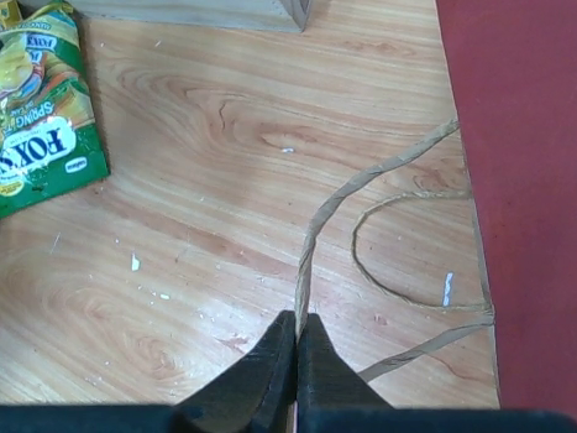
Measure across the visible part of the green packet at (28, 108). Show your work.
Physical size ≈ 15.5 cm
Opposite edges: (11, 28), (49, 198)
Size in the image = sqrt((49 - 11)^2 + (198 - 28)^2) = 174 px
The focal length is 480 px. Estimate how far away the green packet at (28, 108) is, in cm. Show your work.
Depth = focal length * physical size / size in the image = 480 * 15.5 / 174 = 42.8 cm
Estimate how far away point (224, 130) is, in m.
0.382
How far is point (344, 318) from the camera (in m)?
0.333
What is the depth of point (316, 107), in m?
0.356
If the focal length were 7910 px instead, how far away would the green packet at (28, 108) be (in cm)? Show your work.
Depth = focal length * physical size / size in the image = 7910 * 15.5 / 174 = 704.6 cm
